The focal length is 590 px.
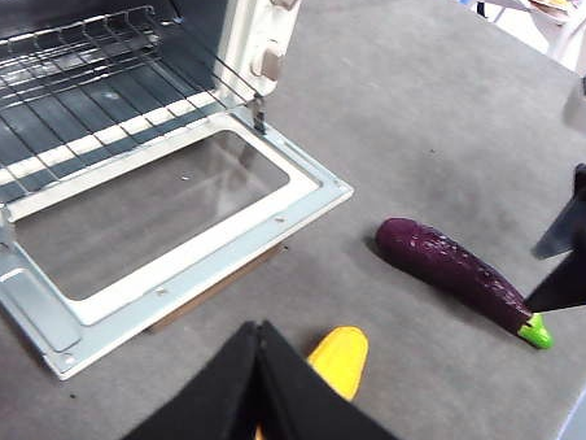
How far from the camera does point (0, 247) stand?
1.285 ft

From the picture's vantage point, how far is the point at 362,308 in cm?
49.8

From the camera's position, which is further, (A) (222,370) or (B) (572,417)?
(B) (572,417)

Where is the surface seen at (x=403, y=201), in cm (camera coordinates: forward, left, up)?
(60.4, -11.2, 1.8)

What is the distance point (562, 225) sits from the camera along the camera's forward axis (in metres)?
0.440

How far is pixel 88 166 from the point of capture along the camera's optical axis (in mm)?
469

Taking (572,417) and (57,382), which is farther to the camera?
(572,417)

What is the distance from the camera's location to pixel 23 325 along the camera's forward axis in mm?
357

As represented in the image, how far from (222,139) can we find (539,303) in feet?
1.072

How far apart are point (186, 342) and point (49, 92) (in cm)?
28.4

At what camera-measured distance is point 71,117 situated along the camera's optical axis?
0.535 m

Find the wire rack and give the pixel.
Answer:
[78,74]

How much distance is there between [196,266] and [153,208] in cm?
11.4

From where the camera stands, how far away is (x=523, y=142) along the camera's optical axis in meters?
0.737

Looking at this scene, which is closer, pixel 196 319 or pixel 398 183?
pixel 196 319

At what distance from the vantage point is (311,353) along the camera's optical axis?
45.4cm

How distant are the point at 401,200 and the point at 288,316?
20.0cm

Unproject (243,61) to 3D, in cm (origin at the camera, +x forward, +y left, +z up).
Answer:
(55.2, 4.7, 14.9)
